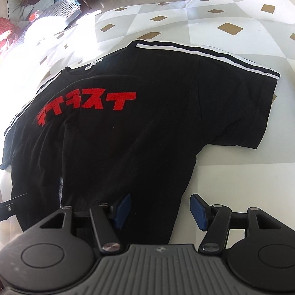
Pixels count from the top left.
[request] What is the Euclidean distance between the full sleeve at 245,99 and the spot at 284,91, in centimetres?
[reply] Roughly 7.3 cm.
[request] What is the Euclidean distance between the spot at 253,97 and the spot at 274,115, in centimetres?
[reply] Roughly 3.6 cm.
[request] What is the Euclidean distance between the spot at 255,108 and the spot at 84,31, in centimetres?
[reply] Roughly 62.7 cm.
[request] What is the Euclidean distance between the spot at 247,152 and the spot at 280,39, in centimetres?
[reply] Roughly 27.9 cm.
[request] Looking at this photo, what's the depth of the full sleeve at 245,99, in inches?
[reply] I'd say 6.9 in.
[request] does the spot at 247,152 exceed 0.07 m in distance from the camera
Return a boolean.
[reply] True
